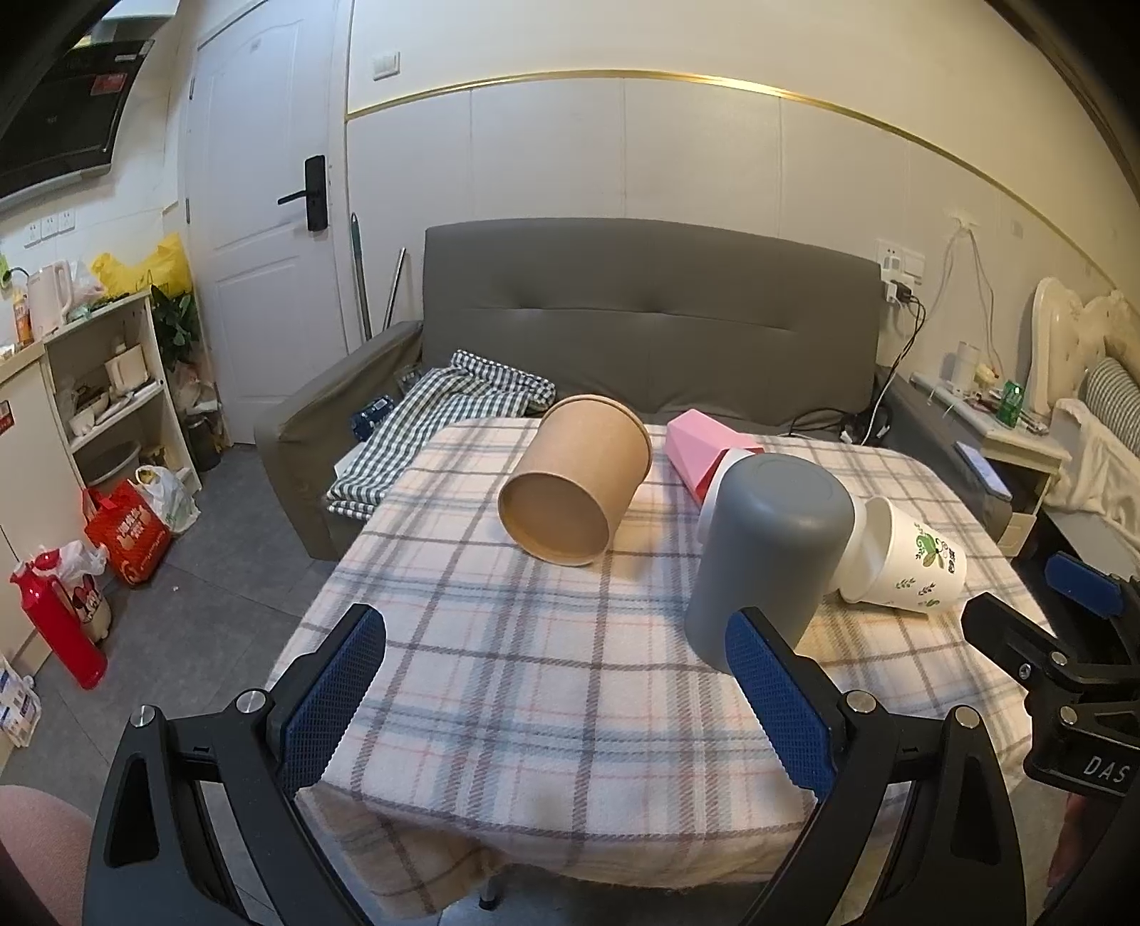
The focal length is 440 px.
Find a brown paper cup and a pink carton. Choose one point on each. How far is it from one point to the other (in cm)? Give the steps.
Brown paper cup: pixel (563, 503), depth: about 25.7 cm
Pink carton: pixel (698, 441), depth: about 31.6 cm
Difference in the image plane: about 11.2 cm
Depth difference = 31.6 - 25.7 = 5.9 cm
Distance = sqrt(difference in the image plane^2 + depth difference^2) = sqrt(11.2^2 + 5.9^2) = 12.7 cm
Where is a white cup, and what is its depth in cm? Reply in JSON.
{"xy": [904, 564], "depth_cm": 19.5}
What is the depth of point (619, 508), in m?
0.26
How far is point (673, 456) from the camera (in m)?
0.35
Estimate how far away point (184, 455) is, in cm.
121.4
